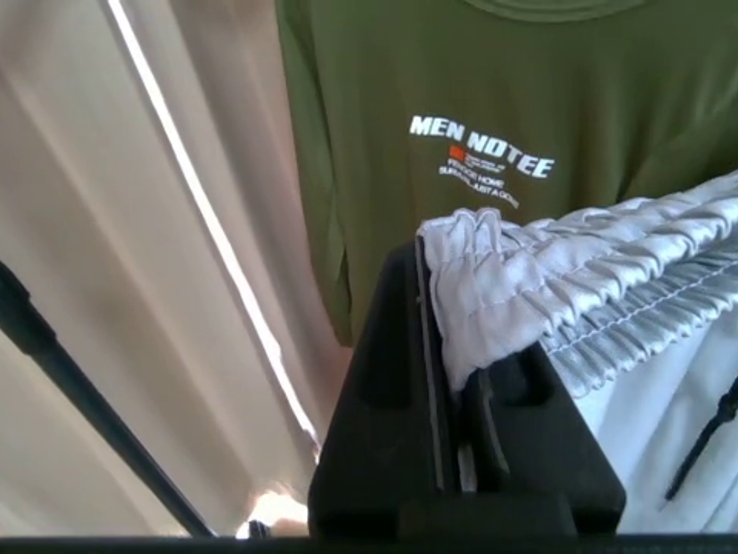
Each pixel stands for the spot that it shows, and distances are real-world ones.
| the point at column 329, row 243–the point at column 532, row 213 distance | 26.4 centimetres |
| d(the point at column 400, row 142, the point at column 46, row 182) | 36.6 centimetres |
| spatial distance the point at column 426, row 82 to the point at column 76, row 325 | 48.7 centimetres |
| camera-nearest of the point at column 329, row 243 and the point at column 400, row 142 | The point at column 400, row 142 |
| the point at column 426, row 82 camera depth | 44.3 centimetres |
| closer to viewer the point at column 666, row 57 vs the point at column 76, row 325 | The point at column 666, row 57 |
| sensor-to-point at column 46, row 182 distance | 53.3 centimetres |
